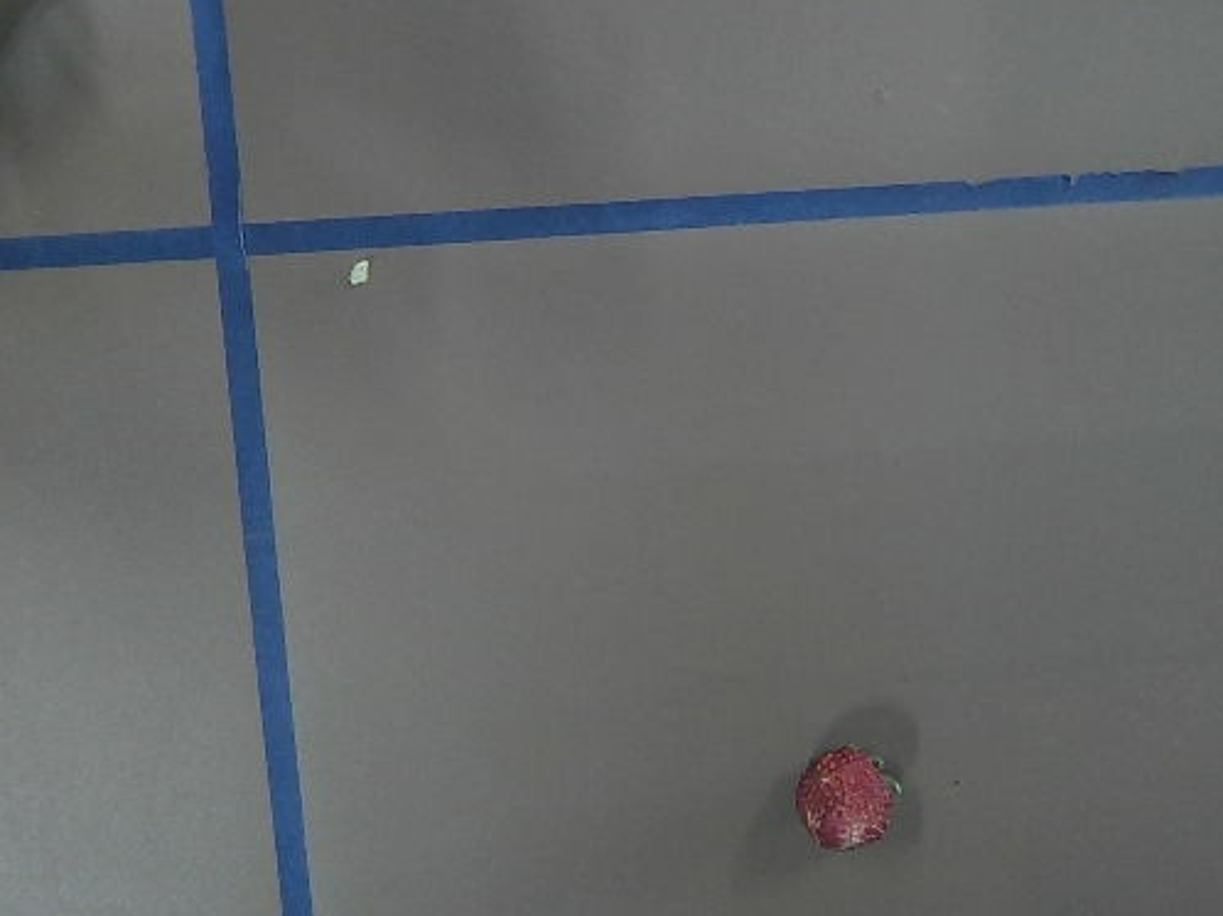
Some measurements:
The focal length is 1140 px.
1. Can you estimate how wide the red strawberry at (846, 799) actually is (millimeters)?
31 millimeters
